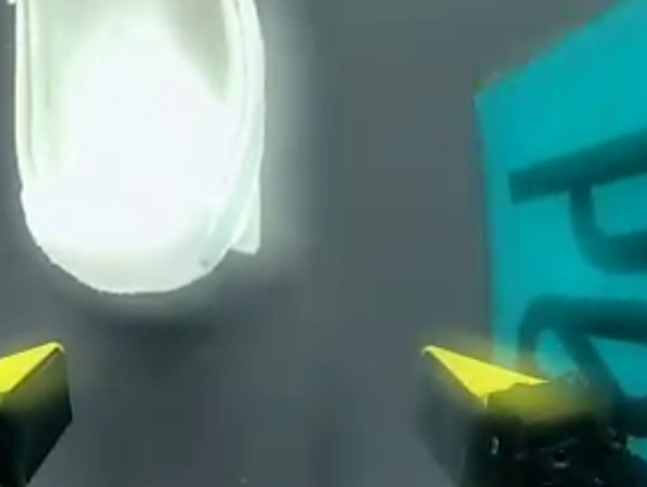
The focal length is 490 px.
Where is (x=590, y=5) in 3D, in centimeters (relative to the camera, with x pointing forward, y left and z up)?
(27.7, -19.5, 15.5)

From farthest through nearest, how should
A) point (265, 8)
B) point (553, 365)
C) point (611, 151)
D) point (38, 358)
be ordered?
point (265, 8)
point (553, 365)
point (611, 151)
point (38, 358)

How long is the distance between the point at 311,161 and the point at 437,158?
6.6 centimetres

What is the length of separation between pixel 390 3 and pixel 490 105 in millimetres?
77

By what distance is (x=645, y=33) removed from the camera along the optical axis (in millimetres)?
129

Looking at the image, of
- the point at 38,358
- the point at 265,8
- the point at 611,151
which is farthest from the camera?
the point at 265,8

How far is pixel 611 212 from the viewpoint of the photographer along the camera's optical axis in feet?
0.522

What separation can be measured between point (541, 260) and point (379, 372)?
0.302ft

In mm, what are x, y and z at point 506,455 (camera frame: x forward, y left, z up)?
(73, -31, -36)

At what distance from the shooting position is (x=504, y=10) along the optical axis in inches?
10.18

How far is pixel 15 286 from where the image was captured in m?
0.195

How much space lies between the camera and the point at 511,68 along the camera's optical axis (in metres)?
0.257

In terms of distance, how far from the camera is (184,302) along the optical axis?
0.701 feet

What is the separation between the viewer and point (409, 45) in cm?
24.3

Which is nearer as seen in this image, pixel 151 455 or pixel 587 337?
pixel 587 337

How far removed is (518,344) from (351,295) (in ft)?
0.282

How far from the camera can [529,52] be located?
0.261m

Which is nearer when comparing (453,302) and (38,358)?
(38,358)

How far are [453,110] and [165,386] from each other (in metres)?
0.198

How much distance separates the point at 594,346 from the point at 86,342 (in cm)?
21.6

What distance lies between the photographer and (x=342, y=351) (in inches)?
9.03

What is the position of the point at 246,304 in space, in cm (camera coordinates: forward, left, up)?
(22.0, 3.4, -2.8)

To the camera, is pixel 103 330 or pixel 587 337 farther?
pixel 103 330
